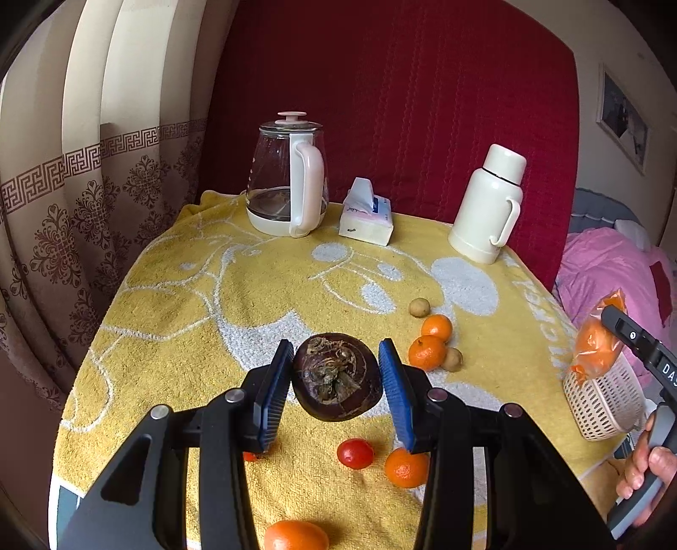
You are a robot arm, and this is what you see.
Please work out how wide the dark round fruit is. Answer in meters. Use a full sentence. From the image, the width of the dark round fruit is estimated at 0.038 metres.
distance from the kettle near x=290, y=191 to the dark round fruit near x=337, y=378, in meters? Use a full sentence. A string stretched from the kettle to the dark round fruit would measure 0.336 metres.
